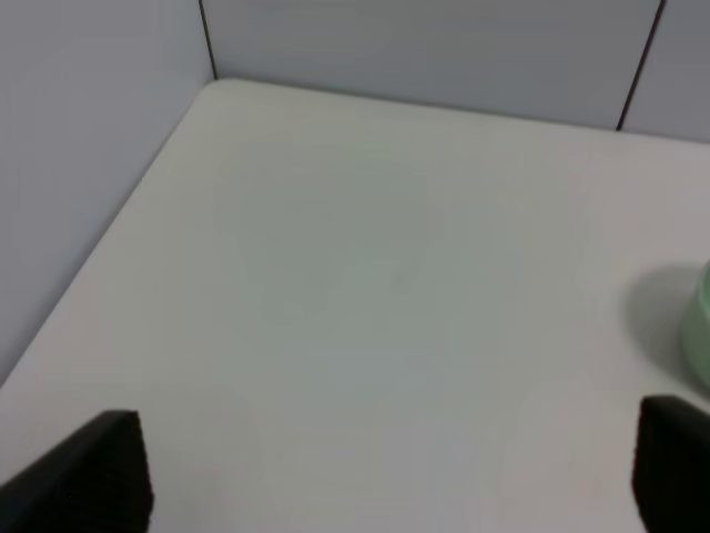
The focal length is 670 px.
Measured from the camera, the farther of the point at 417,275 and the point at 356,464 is the point at 417,275.
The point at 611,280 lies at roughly fifty-two centimetres from the camera.
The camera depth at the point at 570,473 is forty centimetres.
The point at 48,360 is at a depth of forty-five centimetres.
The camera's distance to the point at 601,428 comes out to forty-three centimetres.
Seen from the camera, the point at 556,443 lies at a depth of forty-two centimetres.
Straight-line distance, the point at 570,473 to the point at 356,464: thirteen centimetres.
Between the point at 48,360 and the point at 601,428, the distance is thirty-six centimetres.
